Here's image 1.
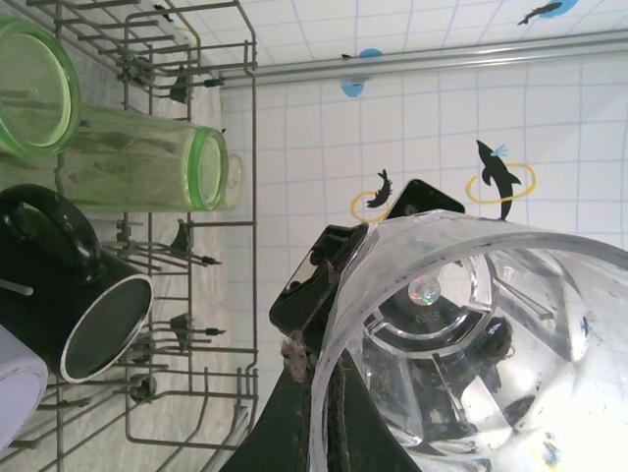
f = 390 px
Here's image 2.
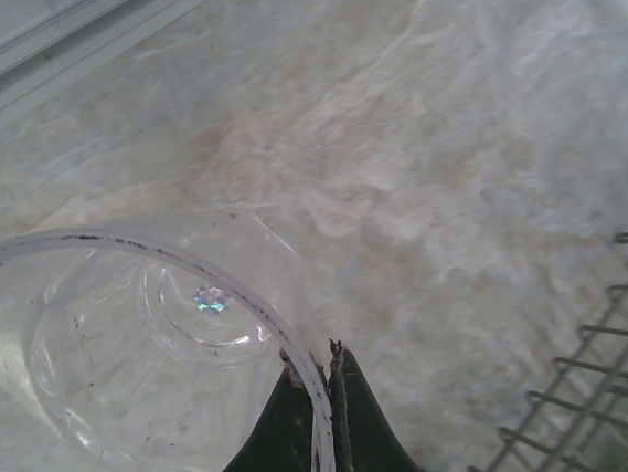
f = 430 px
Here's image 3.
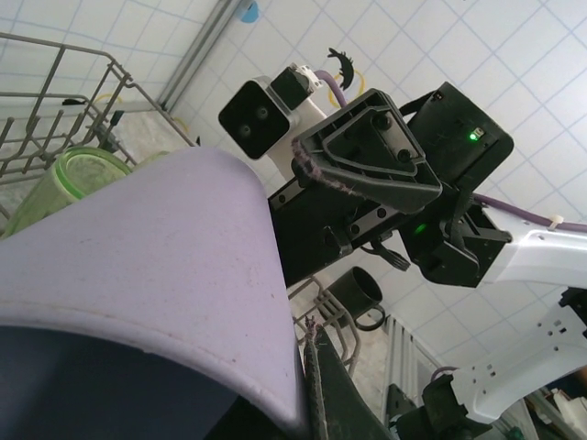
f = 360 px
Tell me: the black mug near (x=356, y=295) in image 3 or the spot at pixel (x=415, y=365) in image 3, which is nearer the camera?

Comparing the black mug near (x=356, y=295) in image 3 with the spot at pixel (x=415, y=365) in image 3, the nearer to the camera is the black mug near (x=356, y=295) in image 3.

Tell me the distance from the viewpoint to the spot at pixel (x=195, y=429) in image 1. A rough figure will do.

From the lens, the spot at pixel (x=195, y=429) in image 1 is about 62 centimeters away.

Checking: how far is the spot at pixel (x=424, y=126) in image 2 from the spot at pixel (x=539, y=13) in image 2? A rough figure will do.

The real-world distance between the spot at pixel (x=424, y=126) in image 2 and the spot at pixel (x=539, y=13) in image 2 is approximately 16 centimeters.

